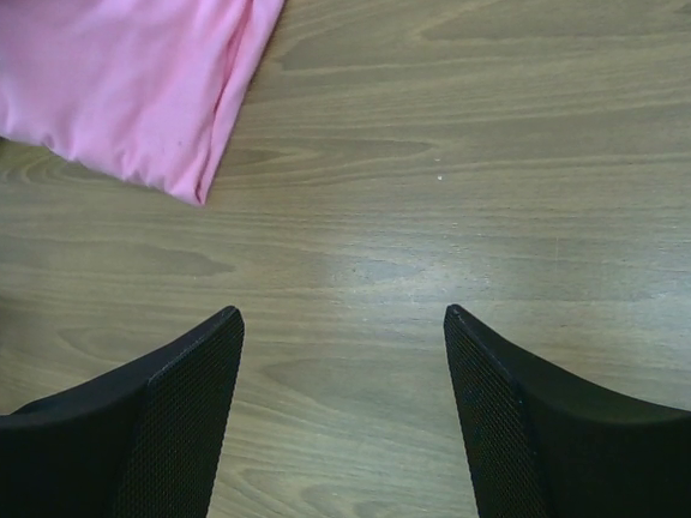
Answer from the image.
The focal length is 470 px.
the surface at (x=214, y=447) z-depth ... 12.0 cm
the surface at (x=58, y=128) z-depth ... 33.7 cm
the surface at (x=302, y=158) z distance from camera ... 31.2 cm
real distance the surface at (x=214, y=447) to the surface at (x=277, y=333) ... 18.1 cm
